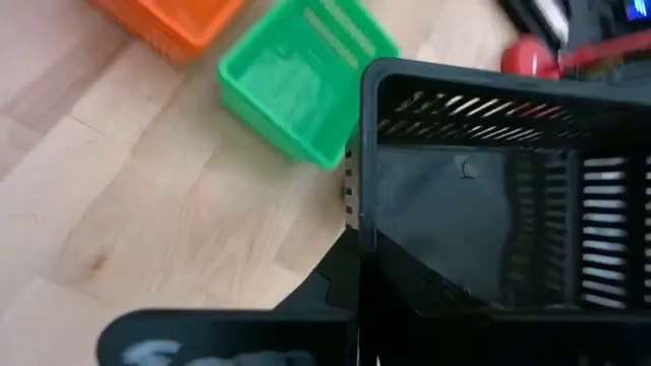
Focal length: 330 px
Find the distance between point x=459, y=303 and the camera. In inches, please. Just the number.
2.4
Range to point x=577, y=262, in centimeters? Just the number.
18.6
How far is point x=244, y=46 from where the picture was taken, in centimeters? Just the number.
23.9
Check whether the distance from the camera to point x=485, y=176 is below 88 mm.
No
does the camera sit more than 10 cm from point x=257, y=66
Yes
